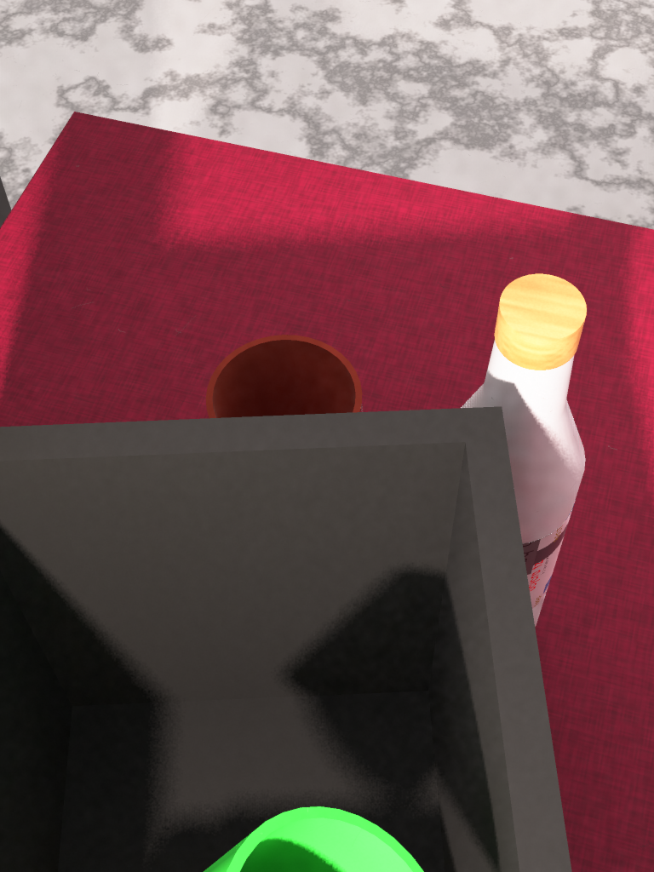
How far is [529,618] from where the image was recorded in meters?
0.350

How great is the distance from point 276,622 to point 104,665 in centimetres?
8.8

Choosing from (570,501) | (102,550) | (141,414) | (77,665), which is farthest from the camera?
(141,414)

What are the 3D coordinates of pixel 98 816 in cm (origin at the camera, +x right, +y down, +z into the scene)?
(-10.5, 17.4, 53.4)

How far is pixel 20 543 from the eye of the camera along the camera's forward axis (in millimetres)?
431

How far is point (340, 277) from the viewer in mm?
720

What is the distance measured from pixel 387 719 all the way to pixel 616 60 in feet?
5.415

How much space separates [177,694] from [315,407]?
0.154 metres

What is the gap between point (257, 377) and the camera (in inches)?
22.14

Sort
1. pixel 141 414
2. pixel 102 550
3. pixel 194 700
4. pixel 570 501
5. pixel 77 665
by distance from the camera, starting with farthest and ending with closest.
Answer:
1. pixel 141 414
2. pixel 194 700
3. pixel 77 665
4. pixel 570 501
5. pixel 102 550

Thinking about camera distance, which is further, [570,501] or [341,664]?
[341,664]

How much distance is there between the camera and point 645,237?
73.5 centimetres

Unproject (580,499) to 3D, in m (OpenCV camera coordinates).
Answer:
(0.136, 0.034, 0.628)

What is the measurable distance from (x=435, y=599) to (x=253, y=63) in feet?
5.383

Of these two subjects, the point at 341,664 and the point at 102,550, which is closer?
the point at 102,550

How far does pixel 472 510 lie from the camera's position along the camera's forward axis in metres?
0.376

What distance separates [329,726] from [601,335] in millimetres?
289

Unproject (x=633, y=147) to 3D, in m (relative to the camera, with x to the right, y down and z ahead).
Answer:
(0.482, -0.452, 1.831)

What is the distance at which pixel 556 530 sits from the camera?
1.599 ft

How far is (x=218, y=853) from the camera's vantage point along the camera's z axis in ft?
1.720

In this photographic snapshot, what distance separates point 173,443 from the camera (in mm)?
388

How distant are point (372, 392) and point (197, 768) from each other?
23.6cm

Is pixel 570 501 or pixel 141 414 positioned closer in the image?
pixel 570 501
